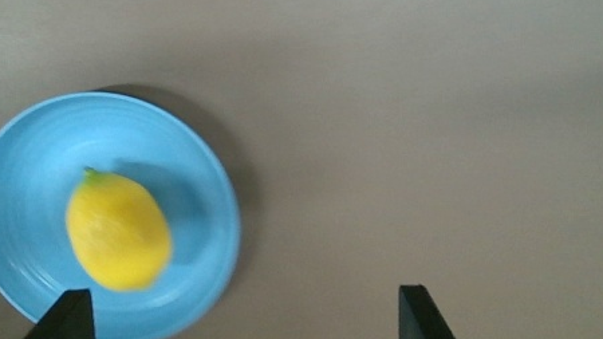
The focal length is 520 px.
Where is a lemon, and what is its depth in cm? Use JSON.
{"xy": [119, 233], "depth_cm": 33.5}
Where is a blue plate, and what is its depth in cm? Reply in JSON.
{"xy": [32, 164], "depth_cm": 38.3}
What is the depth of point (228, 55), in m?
0.377
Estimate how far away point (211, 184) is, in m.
0.378
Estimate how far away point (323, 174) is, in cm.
39.2
